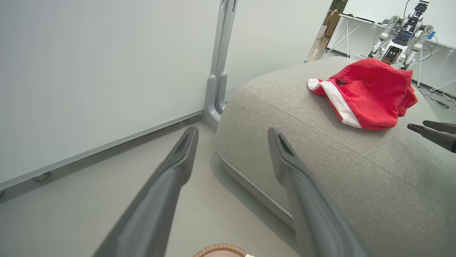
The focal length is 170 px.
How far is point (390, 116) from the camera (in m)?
0.319
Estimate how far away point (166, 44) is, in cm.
48.4
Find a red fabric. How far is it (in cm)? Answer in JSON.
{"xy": [377, 90], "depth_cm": 33.9}
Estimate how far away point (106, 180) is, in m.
0.493
